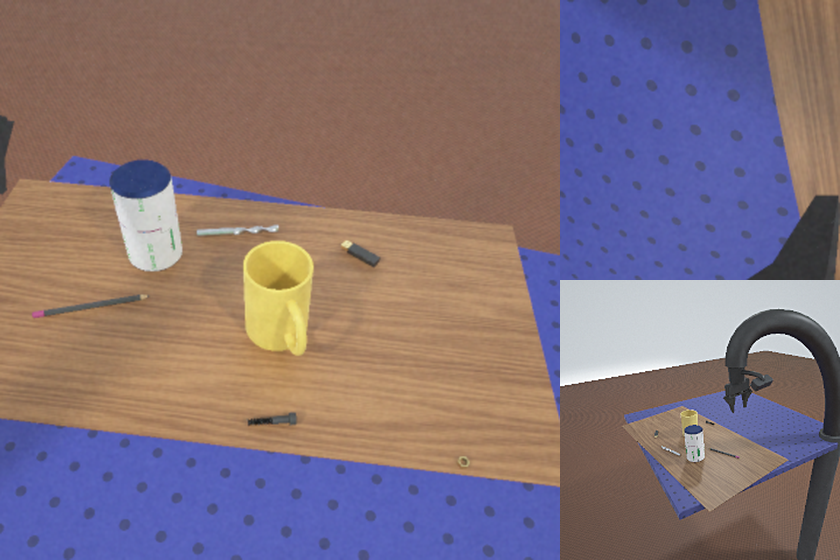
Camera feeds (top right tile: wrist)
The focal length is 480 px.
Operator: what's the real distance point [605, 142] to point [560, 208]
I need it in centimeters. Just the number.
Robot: 12.9
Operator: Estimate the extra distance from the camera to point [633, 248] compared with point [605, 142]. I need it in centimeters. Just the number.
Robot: 6.9
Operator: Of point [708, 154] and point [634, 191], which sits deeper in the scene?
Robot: point [634, 191]
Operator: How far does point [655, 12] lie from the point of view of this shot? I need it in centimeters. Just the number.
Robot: 33.4
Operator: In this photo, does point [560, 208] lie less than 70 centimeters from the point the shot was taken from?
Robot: yes
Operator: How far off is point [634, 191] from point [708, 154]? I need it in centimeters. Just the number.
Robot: 9.8
